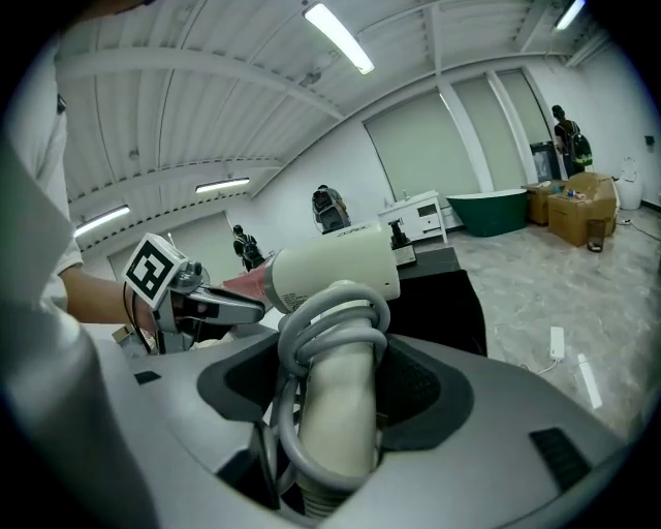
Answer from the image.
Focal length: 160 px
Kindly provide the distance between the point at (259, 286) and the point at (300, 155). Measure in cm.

Estimated: 351.3 cm.

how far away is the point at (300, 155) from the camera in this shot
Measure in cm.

Roughly 348.2 cm.

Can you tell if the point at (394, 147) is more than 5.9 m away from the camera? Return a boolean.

false

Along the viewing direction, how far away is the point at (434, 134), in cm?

I'd estimate 201.9 cm.

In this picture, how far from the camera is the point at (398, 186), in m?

Somewhere near 2.753 m.

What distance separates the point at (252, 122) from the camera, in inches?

The camera is 73.4 in from the point at (252, 122).

